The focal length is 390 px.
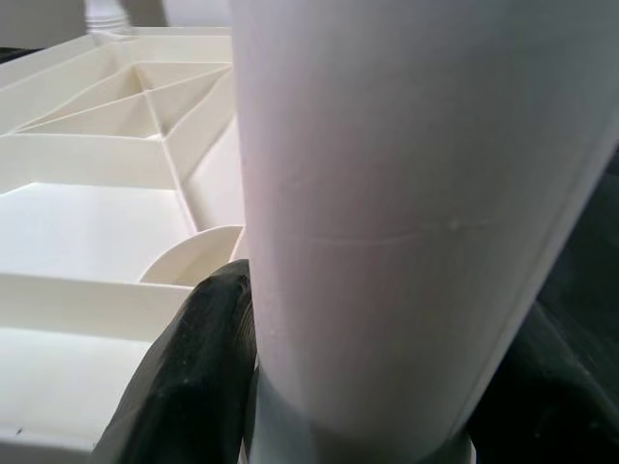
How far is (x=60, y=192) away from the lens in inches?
8.88

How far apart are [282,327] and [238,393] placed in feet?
0.049

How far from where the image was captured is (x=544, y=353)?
0.056 m

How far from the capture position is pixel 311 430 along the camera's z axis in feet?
0.190

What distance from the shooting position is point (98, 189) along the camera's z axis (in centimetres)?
22.9

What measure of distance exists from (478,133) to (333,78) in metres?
0.018

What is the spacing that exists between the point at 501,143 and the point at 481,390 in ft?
0.117

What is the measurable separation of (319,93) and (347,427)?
4.6 cm

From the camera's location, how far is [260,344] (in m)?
0.061

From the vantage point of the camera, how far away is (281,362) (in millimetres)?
57

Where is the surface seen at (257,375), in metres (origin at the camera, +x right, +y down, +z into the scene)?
(-0.009, 0.025, 0.065)

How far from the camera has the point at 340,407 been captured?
5.5cm

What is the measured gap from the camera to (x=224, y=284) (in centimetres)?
7.0

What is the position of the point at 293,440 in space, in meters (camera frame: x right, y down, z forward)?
(-0.002, 0.033, 0.060)

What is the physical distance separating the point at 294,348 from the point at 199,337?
1.6 centimetres

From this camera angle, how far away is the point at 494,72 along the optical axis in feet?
0.143

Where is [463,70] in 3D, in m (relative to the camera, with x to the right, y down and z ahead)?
(0.017, -0.017, 0.043)
